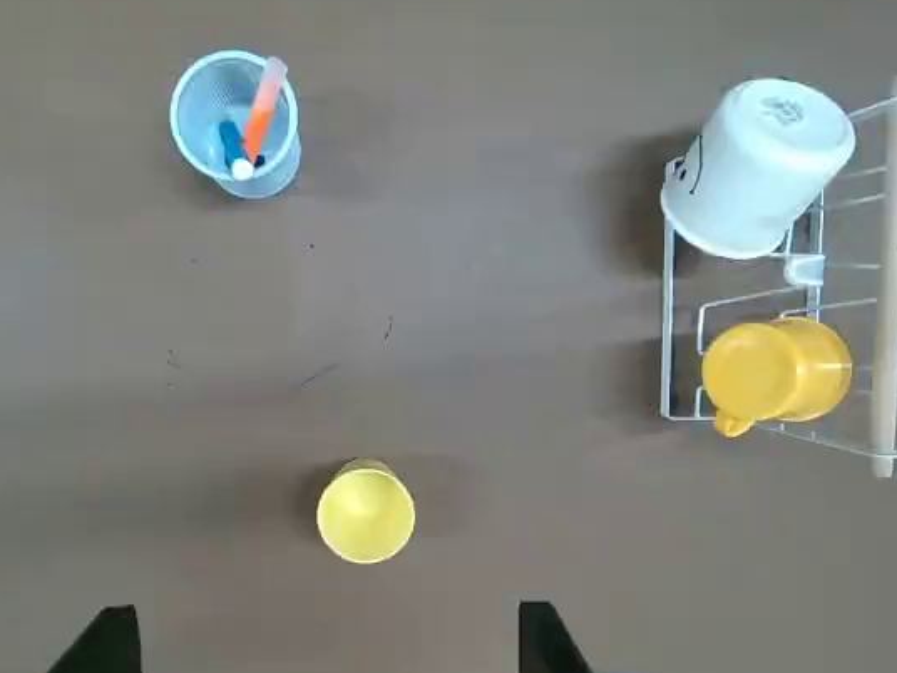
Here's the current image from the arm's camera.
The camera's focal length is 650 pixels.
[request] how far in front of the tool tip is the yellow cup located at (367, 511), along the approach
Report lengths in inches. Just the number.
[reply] 14.6
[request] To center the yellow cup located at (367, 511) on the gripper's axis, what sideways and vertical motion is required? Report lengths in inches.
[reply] 0.2 right; 3.8 down
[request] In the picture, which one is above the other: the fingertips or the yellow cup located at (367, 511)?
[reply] the yellow cup located at (367, 511)
